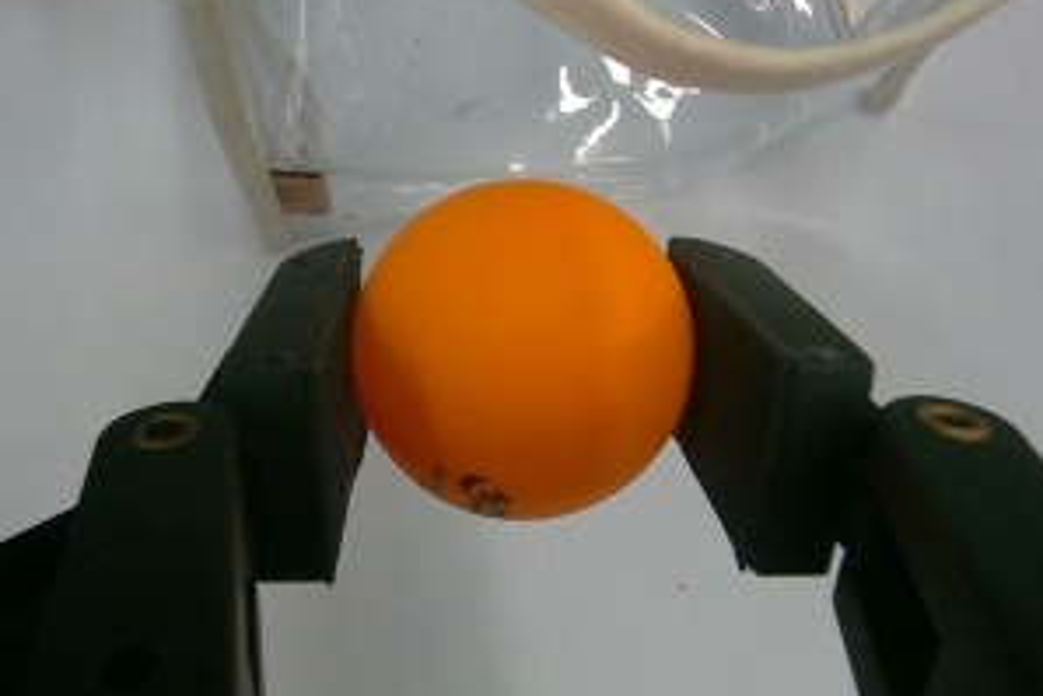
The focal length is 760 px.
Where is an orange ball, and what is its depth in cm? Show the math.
Position in the image: (523, 351)
Edge pixels: (402, 227), (642, 467)
Size in the image = √((642 − 402)² + (467 − 227)²) = 339 px
Real size ≈ 4.2 cm
Distance = focal length × real size ÷ size in the image = 760 × 4.2 ÷ 339 = 9.4 cm
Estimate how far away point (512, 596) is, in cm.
27.7
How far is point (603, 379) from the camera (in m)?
0.087
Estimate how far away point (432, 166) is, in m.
0.299
